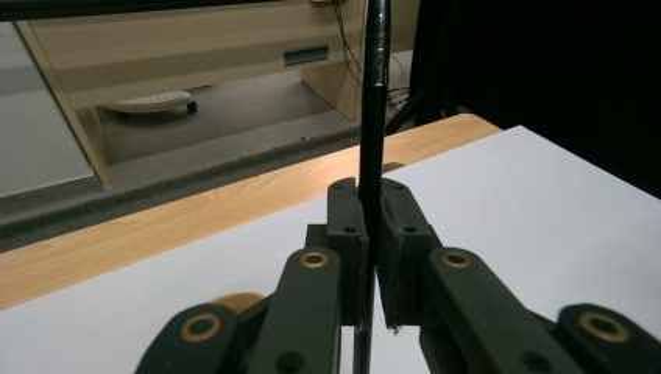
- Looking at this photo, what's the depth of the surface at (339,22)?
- It's about 143.8 cm away.
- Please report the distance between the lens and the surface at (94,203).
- Close to 123.6 cm.
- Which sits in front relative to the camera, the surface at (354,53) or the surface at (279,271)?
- The surface at (279,271) sits closer.
